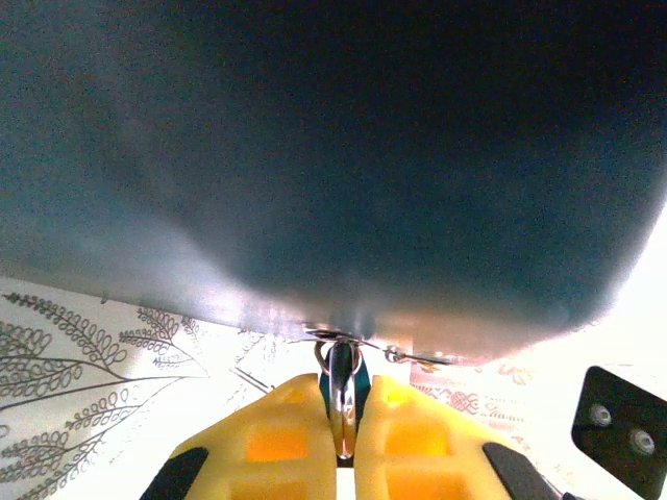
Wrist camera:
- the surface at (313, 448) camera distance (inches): 2.5
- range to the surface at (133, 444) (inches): 3.6
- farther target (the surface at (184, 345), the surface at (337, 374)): surface at (184, 345)
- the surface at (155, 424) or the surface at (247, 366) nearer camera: surface at (155, 424)
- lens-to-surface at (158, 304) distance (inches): 3.6
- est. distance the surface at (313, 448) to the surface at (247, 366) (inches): 3.2
